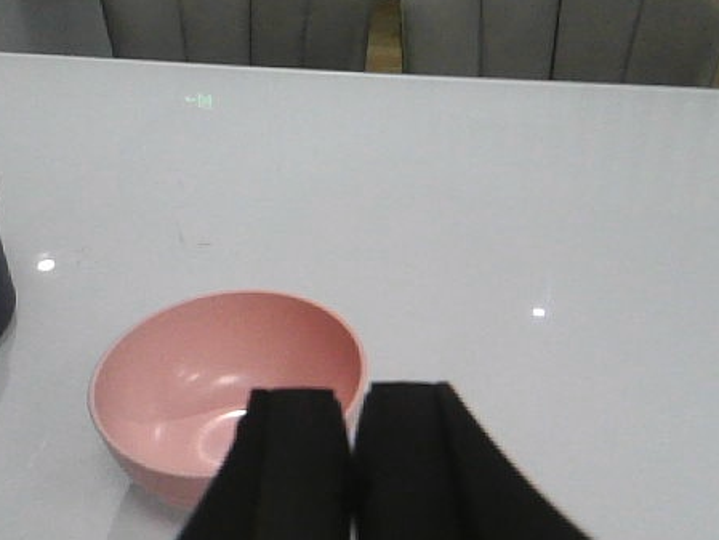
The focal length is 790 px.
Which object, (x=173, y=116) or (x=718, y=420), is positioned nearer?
(x=718, y=420)

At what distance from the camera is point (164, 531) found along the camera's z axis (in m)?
0.380

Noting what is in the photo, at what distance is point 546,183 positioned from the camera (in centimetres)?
67.1

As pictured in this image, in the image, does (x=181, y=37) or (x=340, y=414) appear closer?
(x=340, y=414)

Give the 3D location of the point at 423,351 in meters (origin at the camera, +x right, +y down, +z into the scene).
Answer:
(0.039, 0.050, 0.488)

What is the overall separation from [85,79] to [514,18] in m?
0.681

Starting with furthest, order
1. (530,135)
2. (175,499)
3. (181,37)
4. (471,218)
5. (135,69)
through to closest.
1. (181,37)
2. (135,69)
3. (530,135)
4. (471,218)
5. (175,499)

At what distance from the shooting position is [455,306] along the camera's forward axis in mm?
526

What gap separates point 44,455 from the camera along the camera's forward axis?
42.0 centimetres

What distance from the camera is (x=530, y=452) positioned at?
0.420m

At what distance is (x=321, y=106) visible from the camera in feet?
2.701

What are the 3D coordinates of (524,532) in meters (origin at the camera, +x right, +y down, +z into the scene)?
(0.016, 0.026, 0.081)

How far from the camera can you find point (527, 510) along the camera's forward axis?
0.084 meters

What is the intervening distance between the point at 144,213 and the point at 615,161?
1.344 ft

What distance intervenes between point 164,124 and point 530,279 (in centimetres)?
42.6

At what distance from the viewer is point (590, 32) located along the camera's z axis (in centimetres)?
122.2

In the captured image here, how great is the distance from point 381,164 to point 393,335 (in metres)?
0.246

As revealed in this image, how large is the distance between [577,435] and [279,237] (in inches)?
10.66

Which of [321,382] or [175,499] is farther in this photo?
[321,382]

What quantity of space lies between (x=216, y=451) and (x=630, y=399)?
0.229 m

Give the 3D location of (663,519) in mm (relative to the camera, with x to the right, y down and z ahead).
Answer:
(143, 117, 385)

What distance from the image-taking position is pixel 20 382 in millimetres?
469

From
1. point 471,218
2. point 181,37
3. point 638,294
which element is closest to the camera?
point 638,294
